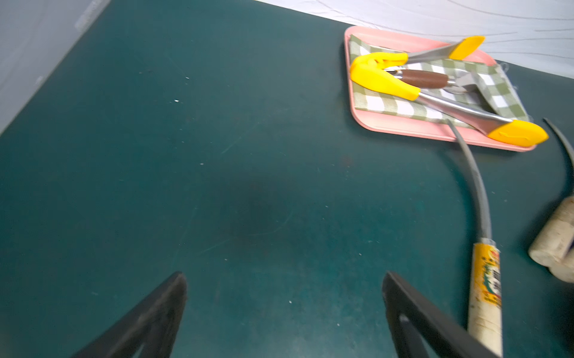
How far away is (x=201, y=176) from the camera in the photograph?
23.0cm

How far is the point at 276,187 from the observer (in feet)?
0.775

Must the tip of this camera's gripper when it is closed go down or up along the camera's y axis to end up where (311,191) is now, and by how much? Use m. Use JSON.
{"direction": "up", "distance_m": 0.031}

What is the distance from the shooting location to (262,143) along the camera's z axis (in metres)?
0.258

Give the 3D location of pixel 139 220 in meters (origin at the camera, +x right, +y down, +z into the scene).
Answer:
(-0.148, 0.044, 0.204)

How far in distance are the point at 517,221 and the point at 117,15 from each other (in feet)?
2.120

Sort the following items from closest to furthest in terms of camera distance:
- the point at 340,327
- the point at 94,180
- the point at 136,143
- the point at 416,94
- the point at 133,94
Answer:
the point at 340,327, the point at 94,180, the point at 136,143, the point at 133,94, the point at 416,94

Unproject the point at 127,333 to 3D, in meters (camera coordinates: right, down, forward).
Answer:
(-0.050, 0.048, 0.064)

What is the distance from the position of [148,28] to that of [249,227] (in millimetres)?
337

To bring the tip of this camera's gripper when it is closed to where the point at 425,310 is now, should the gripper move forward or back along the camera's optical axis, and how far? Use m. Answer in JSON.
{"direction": "back", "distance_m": 0.024}

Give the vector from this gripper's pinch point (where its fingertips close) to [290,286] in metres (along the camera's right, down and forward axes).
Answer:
(0.005, 0.053, 0.103)

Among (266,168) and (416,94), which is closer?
(266,168)

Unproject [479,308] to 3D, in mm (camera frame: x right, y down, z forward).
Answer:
(196, 127, 202)

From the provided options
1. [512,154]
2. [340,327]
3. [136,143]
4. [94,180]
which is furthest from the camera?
[512,154]

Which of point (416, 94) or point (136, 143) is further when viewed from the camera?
point (416, 94)

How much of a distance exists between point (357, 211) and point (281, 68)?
231 mm

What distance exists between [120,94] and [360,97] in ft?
1.066

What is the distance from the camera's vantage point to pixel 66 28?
0.324 m

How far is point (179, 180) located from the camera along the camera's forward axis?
0.740ft

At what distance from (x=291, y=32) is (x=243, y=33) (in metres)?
0.084

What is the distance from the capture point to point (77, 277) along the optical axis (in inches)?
7.07

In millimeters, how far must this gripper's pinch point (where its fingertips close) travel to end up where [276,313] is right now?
118

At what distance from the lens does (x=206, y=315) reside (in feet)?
0.593

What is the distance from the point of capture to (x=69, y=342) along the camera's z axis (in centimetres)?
16.3

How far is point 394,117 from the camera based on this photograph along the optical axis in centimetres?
29.0

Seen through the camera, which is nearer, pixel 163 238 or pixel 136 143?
pixel 163 238

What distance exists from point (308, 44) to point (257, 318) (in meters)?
0.380
